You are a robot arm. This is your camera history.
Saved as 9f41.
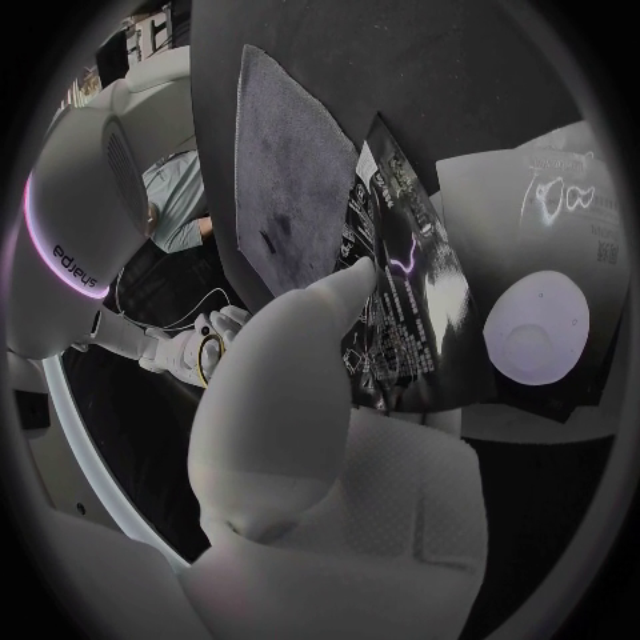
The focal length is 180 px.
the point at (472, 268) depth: 9.3 cm
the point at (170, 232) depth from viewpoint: 69.6 cm
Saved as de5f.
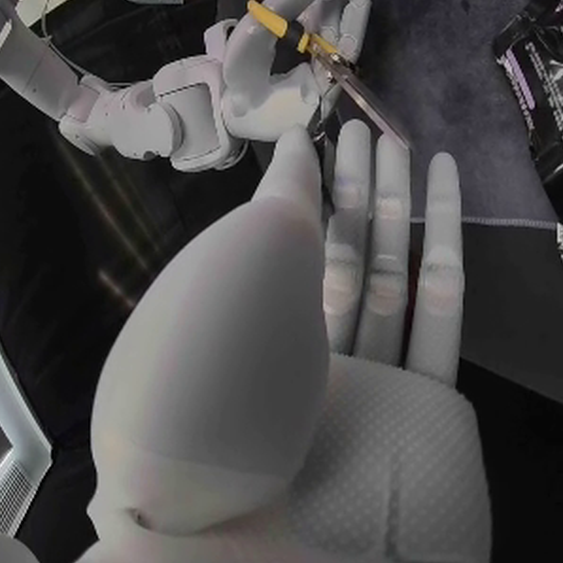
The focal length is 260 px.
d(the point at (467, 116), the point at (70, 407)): 186.7 cm
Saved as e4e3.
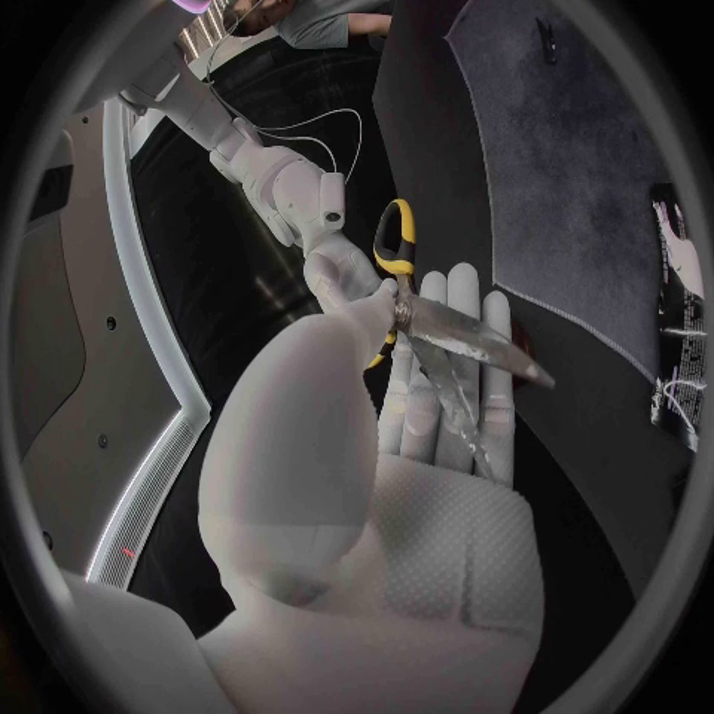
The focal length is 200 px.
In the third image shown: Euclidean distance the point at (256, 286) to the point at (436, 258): 120.4 cm
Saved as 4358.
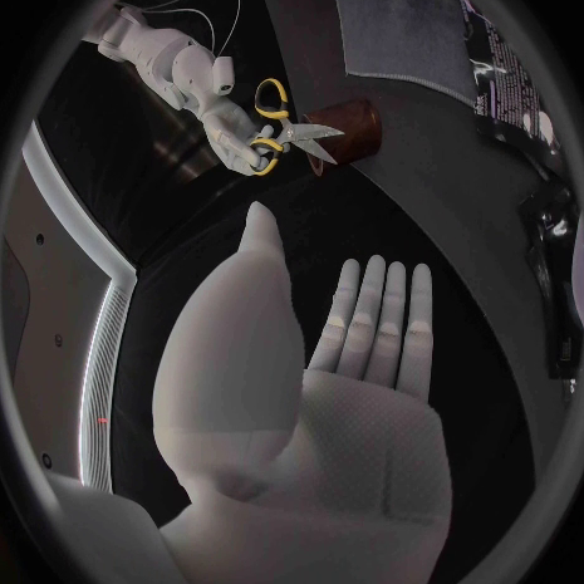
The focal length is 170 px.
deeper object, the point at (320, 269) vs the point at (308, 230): the point at (308, 230)
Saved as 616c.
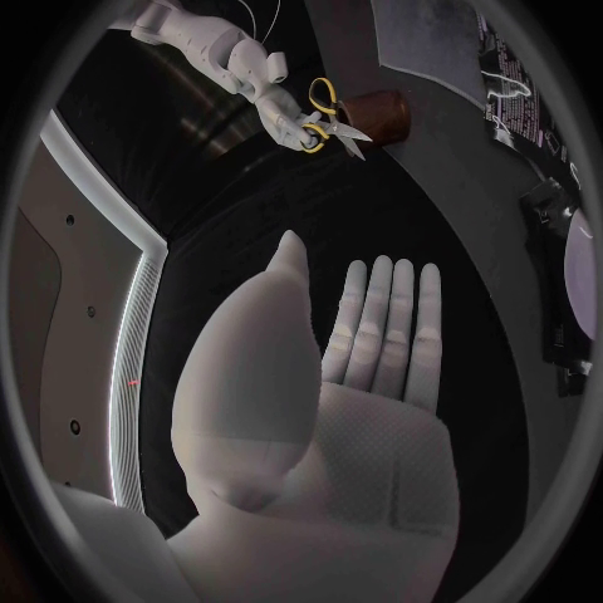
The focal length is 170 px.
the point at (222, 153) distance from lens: 107.7 cm
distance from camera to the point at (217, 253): 99.8 cm
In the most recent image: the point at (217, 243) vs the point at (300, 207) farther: the point at (217, 243)
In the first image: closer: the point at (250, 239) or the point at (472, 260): the point at (472, 260)
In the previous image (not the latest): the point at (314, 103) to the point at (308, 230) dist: 47.0 cm
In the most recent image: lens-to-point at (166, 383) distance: 78.8 cm
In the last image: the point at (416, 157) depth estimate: 21.8 cm
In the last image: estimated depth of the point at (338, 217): 75.7 cm
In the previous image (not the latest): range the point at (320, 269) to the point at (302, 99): 51.5 cm
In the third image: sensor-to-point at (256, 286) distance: 123.6 cm
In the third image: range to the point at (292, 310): 134.2 cm
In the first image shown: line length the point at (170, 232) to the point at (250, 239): 79.6 cm
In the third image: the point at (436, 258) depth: 44.7 cm
